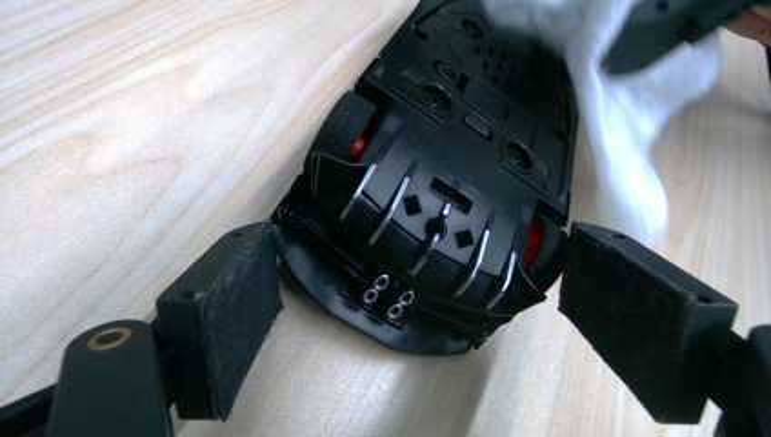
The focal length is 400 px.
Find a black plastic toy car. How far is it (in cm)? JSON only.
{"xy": [420, 213], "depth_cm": 8.2}
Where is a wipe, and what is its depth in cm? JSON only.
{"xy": [630, 102], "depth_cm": 12.4}
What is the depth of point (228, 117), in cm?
12.6
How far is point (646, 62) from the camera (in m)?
0.114
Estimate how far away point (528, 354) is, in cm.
12.1
